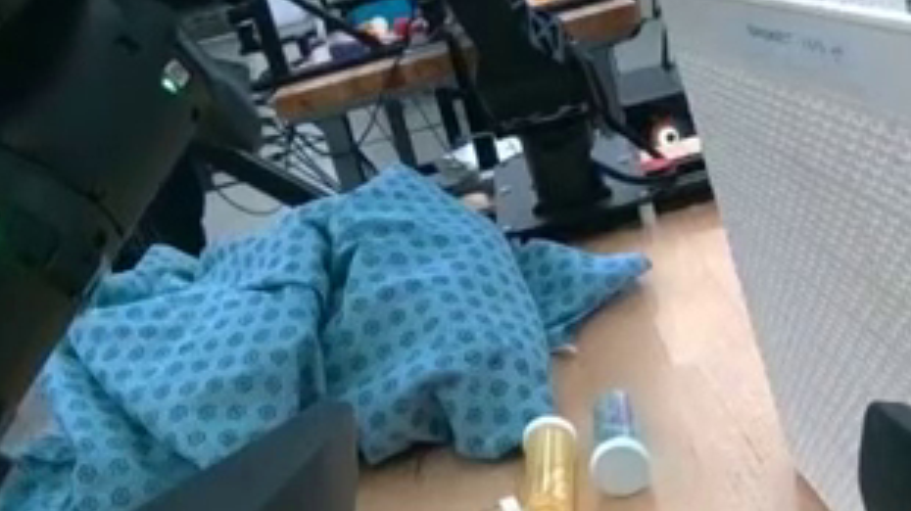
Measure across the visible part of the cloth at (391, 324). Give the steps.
True size ≈ 35.4 cm
Opposite edges: (49, 396), (645, 272)
Size in the image = sqrt((645 - 49)^2 + (396 - 272)^2) = 609 px
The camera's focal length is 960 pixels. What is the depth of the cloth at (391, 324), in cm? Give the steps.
Distance = focal length * true size / size in the image = 960 * 35.4 / 609 = 55.8 cm
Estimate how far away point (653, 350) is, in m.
0.550
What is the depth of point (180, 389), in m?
0.479
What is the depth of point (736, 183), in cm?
33.2
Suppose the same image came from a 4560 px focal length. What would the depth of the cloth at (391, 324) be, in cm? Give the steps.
Distance = focal length * true size / size in the image = 4560 * 35.4 / 609 = 265.1 cm
